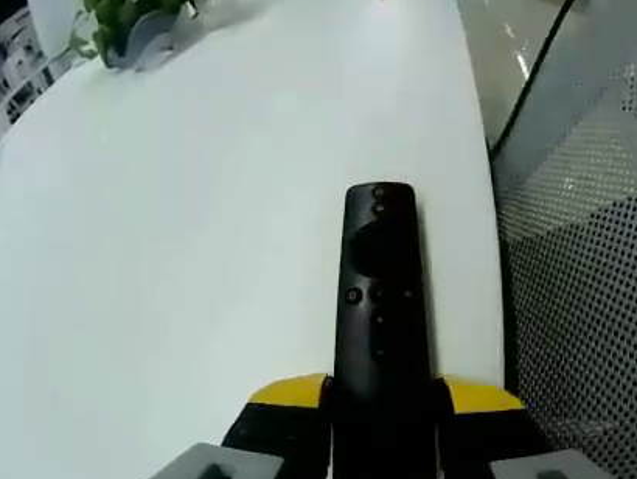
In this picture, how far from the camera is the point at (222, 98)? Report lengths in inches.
11.9 inches
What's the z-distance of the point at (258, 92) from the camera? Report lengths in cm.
29.4 centimeters
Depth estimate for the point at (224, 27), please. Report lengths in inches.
19.4 inches
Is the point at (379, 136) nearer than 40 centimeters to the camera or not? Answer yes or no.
yes
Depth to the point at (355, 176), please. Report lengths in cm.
20.2 centimeters
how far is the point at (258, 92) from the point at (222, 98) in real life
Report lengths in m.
0.040 meters
